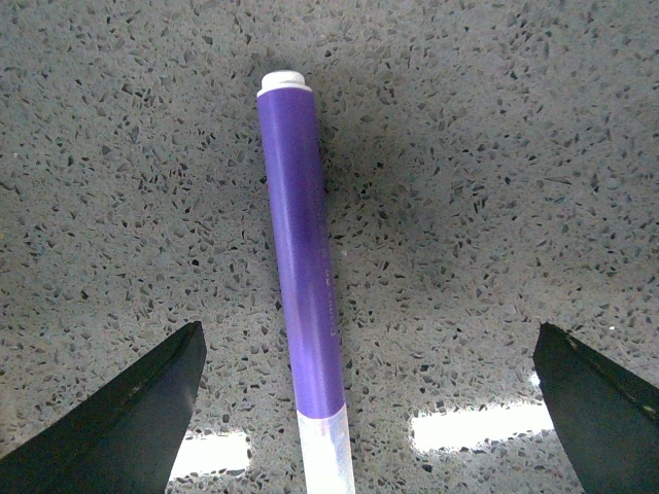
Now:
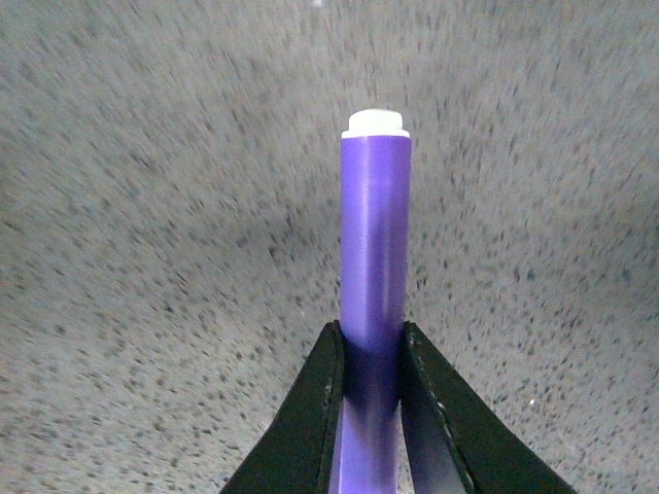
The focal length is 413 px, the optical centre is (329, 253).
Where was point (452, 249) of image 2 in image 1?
[515, 162]
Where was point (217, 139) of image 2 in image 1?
[223, 56]
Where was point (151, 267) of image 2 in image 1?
[171, 217]
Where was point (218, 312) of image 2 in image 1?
[251, 260]
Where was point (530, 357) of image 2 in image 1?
[611, 279]
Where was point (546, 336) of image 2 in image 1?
[630, 253]
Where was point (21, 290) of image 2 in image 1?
[37, 257]
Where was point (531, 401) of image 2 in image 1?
[611, 328]
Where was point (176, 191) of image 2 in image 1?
[184, 126]
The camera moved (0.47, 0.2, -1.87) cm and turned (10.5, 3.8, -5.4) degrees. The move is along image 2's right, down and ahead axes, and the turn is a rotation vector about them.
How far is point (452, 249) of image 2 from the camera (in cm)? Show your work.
Same point in image 1: (515, 162)
Lens distortion: small
Corrected for the turn = (515, 162) rotated by (-10.5, -3.8, 5.4) degrees = (484, 256)
Parallax in x = 484 − 452 = 32 px
Pixels from centre = 484 − 329 = 155 px
Depth = (focal length × move right − pixels from centre × move ahead) ÷ parallax = (413 × 0.47 − 155 × (-1.87)) ÷ 32 = (194.11 − (-289.85)) ÷ 32 = 483.96 ÷ 32 = 15.1 cm
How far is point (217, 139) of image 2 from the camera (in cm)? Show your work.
Same point in image 1: (223, 56)
Lens distortion: small
Corrected for the turn = (223, 56) rotated by (-10.5, -3.8, 5.4) degrees = (216, 130)
Parallax in y = 130 − 139 = -9 px, too small to triangulate
Depth ≈ 14.3 cm
